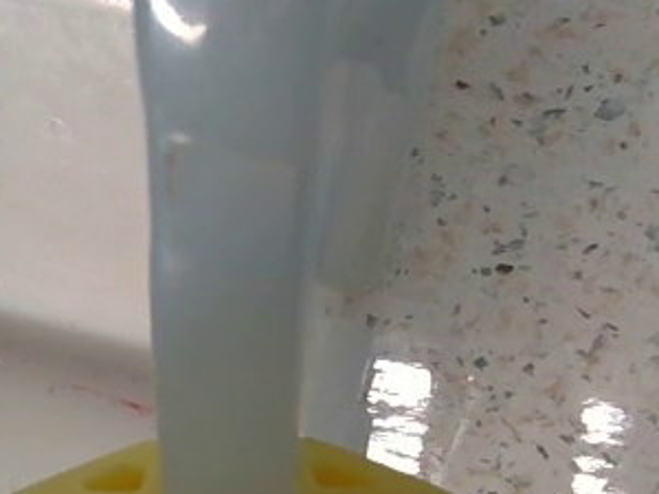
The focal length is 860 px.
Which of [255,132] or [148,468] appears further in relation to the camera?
[148,468]

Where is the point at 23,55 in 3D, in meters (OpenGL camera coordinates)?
(-0.057, 0.035, -0.151)

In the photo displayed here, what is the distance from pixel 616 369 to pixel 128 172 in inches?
3.81

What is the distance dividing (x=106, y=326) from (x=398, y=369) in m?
0.06

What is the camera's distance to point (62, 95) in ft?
0.50

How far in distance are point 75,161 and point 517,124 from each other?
8.1 cm

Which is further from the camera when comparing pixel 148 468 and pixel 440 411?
pixel 440 411

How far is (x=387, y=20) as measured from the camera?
14.4cm

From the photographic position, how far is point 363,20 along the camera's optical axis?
0.14 meters

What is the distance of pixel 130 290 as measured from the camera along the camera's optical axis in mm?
170

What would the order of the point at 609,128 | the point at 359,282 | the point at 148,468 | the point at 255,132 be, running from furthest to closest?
the point at 359,282 > the point at 609,128 > the point at 148,468 > the point at 255,132

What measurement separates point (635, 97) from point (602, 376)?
0.174ft

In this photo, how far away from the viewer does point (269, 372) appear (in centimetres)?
6.6

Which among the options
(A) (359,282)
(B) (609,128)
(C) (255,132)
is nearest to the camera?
(C) (255,132)

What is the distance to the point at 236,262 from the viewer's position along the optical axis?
0.06 m

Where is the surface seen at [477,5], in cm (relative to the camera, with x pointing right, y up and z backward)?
(2.4, 4.0, -14.2)

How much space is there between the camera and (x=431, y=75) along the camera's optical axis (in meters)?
0.15

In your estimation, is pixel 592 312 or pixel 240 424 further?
pixel 592 312

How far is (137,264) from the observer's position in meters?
0.17

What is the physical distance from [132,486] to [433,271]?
0.10 metres

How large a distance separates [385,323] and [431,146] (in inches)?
1.48

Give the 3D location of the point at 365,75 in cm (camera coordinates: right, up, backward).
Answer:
(0.6, 3.0, -15.0)

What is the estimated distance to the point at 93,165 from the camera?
16.0cm
